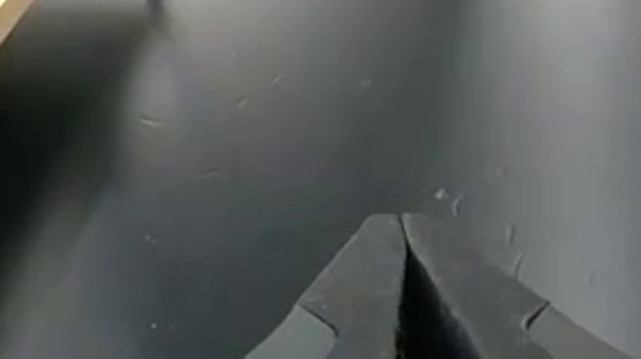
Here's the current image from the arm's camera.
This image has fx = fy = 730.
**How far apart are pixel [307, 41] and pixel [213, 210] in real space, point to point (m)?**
0.091m.

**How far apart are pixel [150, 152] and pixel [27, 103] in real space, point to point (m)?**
0.078m.

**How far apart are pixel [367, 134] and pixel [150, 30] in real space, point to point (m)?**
0.132m.

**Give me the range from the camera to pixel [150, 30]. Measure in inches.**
13.5in.

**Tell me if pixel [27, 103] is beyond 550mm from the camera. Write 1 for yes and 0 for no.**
0

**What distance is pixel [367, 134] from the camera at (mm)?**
274mm.

